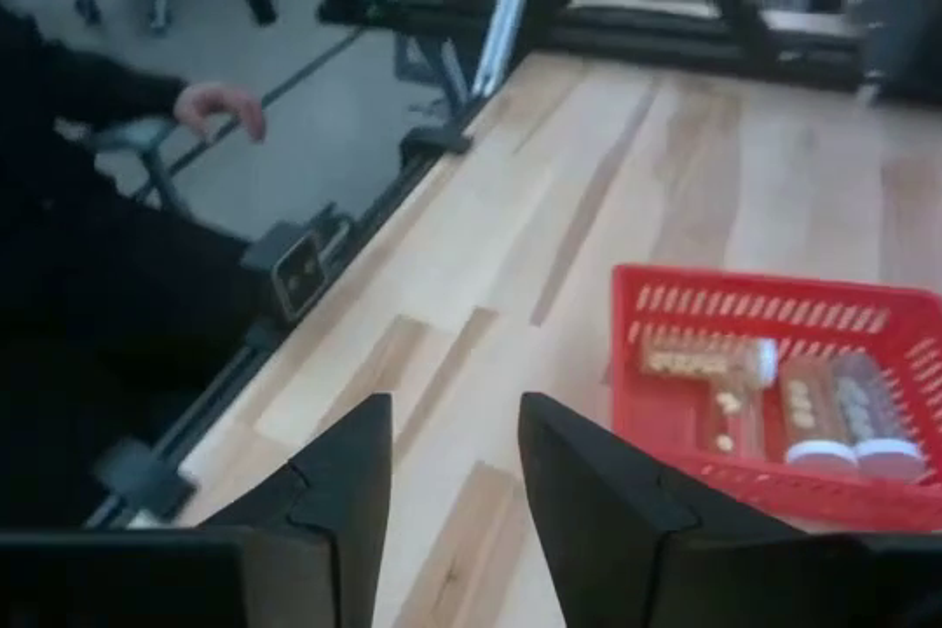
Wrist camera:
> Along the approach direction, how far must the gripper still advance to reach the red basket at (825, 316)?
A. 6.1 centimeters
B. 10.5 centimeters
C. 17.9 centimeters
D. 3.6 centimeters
C
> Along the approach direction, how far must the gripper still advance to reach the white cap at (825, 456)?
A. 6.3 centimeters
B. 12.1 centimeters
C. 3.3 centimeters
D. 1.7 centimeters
B
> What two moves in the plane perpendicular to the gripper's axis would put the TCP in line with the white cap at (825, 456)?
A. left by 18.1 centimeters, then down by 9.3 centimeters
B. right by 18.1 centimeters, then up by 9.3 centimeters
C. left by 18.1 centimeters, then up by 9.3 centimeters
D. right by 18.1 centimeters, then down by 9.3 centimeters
D
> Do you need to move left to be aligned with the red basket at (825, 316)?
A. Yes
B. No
B
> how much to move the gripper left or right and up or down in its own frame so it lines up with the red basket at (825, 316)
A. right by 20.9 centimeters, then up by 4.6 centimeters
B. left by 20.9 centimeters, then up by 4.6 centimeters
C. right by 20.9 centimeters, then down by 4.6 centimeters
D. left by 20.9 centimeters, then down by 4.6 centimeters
C
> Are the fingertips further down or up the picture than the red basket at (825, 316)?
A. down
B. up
A
